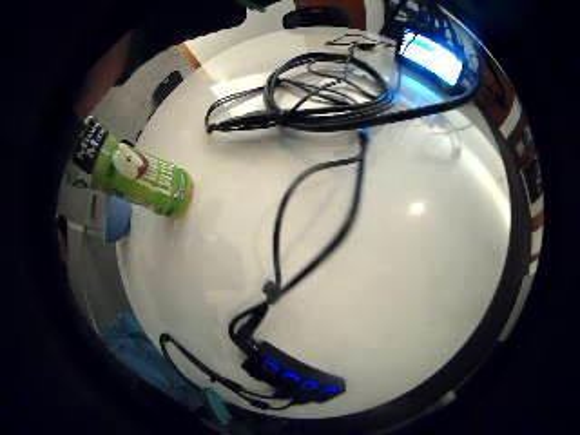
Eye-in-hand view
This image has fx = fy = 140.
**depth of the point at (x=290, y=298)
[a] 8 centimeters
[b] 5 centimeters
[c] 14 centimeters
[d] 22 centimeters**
a

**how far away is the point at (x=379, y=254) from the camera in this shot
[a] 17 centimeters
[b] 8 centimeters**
b

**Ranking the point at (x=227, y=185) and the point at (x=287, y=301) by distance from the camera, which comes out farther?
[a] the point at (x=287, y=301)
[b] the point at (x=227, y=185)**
b

